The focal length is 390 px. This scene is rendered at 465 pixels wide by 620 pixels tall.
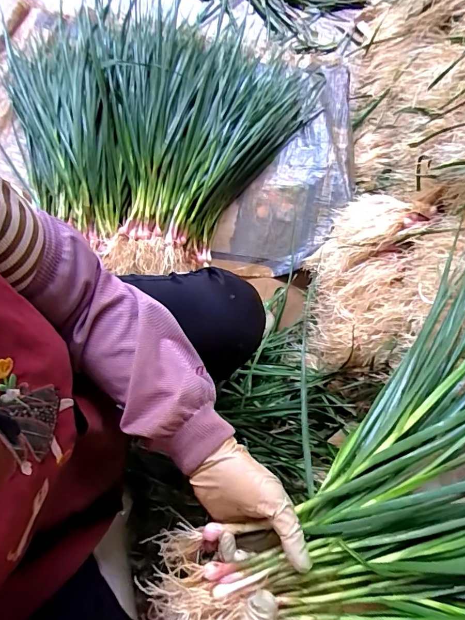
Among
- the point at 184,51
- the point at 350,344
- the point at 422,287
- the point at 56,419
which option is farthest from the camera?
the point at 184,51

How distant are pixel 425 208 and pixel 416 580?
47.1 cm

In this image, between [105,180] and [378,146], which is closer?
[105,180]

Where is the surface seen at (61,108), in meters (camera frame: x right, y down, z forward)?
(-0.337, -0.398, 0.767)

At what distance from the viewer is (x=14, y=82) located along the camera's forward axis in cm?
87.2

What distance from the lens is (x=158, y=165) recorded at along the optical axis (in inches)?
29.08

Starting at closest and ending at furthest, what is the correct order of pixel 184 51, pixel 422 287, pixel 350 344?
pixel 422 287
pixel 350 344
pixel 184 51

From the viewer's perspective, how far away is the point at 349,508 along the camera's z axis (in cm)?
32.7

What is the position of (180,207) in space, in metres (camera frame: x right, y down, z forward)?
(-0.102, -0.202, 0.768)

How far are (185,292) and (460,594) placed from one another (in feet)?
1.154

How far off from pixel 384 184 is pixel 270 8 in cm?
56.8

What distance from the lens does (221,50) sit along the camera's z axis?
0.868m

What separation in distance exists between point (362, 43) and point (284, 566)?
109.3 cm

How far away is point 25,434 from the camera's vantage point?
0.881ft

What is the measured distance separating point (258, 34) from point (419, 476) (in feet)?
3.333

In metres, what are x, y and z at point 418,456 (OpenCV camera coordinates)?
(0.154, 0.122, 0.328)

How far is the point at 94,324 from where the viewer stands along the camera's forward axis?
1.185 feet

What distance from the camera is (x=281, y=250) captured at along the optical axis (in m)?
0.861

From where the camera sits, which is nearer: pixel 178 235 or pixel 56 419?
pixel 56 419

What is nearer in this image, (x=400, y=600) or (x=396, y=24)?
(x=400, y=600)

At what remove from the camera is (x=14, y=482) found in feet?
0.858

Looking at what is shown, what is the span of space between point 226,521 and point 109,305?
22.1 centimetres

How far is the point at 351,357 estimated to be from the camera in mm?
623
